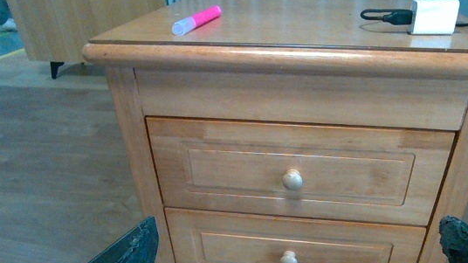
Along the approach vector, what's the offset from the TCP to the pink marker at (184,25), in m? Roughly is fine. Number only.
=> 0.35
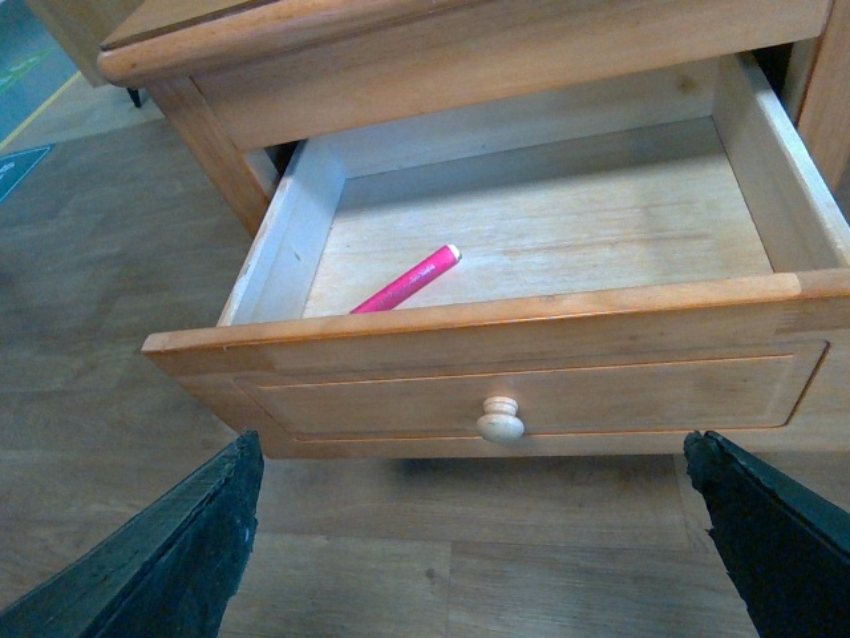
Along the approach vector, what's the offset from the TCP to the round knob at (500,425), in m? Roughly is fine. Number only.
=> 0.13
